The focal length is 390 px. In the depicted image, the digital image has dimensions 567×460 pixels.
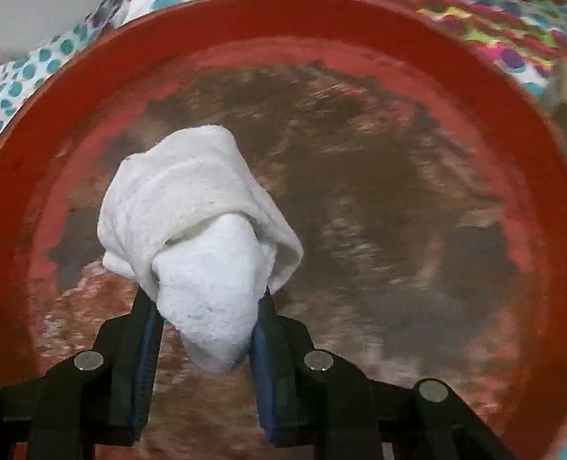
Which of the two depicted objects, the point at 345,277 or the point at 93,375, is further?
the point at 345,277

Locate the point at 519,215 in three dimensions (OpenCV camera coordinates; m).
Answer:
(0.137, -0.004, 0.192)

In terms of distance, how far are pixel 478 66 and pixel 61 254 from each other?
0.263m

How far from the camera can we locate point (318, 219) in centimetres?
19.1

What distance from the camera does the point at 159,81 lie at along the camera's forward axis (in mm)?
231

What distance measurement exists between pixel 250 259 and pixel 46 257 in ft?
0.462

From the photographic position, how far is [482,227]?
7.44 inches

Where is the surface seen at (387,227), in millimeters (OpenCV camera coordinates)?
(52, -1, 189)

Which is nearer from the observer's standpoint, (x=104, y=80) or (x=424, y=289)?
(x=424, y=289)

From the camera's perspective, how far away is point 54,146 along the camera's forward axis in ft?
0.660

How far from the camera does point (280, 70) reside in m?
0.236

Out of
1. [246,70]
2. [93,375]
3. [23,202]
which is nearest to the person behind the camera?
[93,375]

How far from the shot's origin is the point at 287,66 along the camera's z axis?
0.238 m

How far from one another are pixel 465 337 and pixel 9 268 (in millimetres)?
234

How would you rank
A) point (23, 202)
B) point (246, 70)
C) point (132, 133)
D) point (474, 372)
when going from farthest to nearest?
point (246, 70), point (132, 133), point (23, 202), point (474, 372)

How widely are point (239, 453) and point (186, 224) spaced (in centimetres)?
10.7

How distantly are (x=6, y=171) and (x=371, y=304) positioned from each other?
20.1 cm

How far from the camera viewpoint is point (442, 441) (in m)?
0.059

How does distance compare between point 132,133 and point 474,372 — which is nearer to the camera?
point 474,372

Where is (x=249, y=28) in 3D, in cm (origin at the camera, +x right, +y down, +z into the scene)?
(-1.9, -13.7, 23.9)

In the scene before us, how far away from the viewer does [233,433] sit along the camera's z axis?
147mm

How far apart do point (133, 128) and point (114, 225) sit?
12.8cm

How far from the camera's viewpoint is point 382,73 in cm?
23.6
